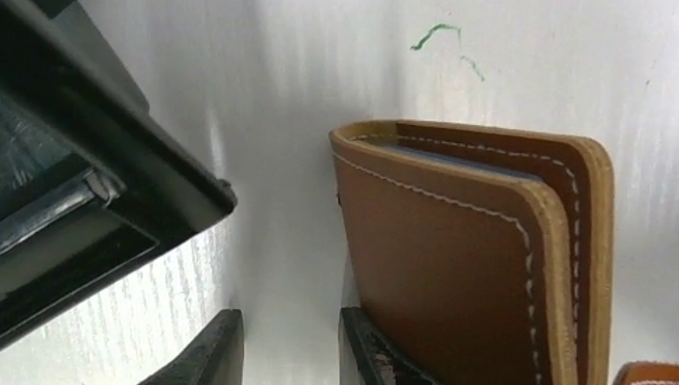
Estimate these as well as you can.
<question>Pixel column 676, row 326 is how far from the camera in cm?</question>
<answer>15.6</answer>
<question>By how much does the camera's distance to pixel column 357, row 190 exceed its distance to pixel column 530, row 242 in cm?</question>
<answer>4.3</answer>
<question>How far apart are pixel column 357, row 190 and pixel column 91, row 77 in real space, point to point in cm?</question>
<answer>6.1</answer>
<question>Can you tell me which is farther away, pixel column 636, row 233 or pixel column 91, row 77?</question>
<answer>pixel column 636, row 233</answer>
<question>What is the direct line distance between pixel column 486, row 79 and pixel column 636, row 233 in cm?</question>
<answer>5.3</answer>
